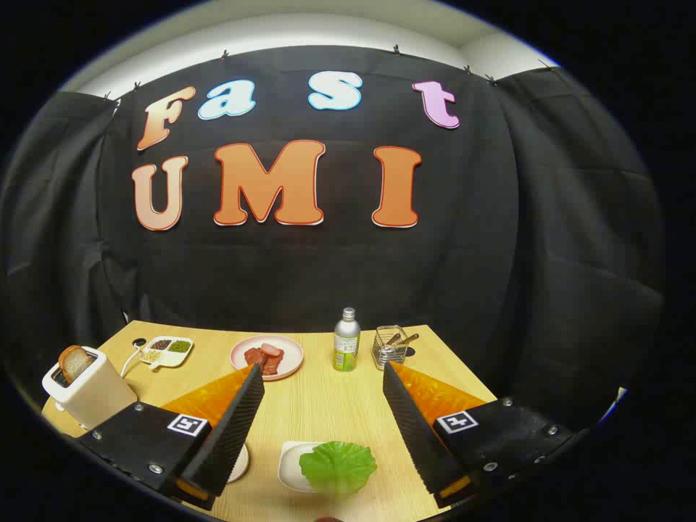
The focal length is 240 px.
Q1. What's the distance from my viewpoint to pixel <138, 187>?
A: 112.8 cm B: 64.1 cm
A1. B

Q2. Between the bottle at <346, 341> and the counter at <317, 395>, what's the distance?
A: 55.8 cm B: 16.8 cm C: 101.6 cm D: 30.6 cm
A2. B

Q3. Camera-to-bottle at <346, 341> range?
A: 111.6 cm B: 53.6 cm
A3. B

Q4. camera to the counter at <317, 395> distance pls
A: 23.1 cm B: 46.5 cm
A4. B

